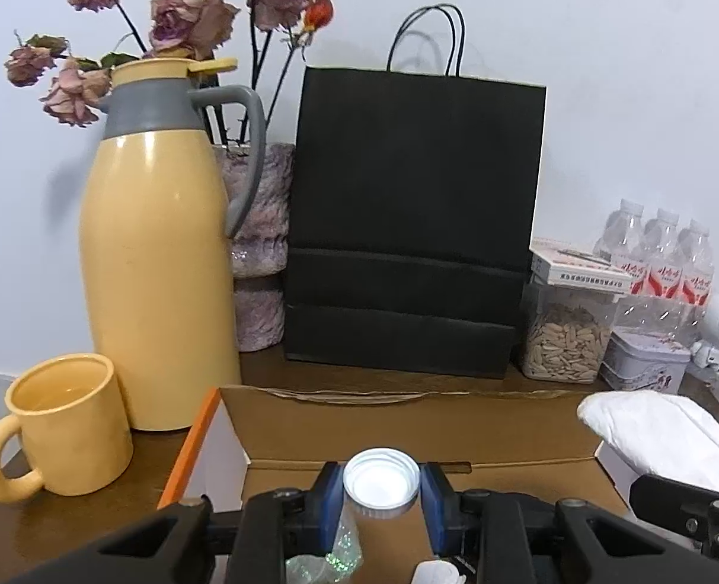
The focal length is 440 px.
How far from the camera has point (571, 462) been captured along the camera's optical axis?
1.056 feet

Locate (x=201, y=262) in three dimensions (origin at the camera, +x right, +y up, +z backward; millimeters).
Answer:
(-126, 27, -338)

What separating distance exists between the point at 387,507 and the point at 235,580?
6.9 cm

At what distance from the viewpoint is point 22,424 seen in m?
0.230

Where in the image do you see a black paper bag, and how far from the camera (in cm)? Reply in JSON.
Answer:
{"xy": [411, 227], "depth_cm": 45.0}

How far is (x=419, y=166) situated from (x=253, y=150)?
180 millimetres

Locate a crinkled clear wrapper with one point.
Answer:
(322, 564)

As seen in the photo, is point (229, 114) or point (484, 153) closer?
point (484, 153)

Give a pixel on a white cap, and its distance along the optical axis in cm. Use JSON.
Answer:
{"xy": [382, 484], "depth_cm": 12.6}

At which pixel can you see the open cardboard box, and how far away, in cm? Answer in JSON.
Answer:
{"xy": [417, 416], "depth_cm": 30.2}

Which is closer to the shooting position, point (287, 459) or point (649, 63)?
point (287, 459)

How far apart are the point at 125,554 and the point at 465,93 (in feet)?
1.482

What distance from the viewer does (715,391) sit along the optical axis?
1.484 feet

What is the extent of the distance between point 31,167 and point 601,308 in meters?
0.869

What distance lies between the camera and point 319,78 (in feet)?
1.393

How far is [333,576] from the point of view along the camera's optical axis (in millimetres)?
178

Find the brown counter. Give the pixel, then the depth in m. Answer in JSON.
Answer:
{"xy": [56, 529], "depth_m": 0.220}

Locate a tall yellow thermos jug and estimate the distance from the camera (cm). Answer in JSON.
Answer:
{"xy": [156, 274], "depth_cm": 31.5}

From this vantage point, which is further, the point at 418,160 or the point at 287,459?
the point at 418,160

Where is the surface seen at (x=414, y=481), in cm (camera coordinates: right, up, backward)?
(1.7, -5.8, -12.7)

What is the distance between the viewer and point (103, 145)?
0.996 feet

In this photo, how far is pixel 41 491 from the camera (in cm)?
25.1

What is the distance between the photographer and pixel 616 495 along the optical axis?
28.0 cm
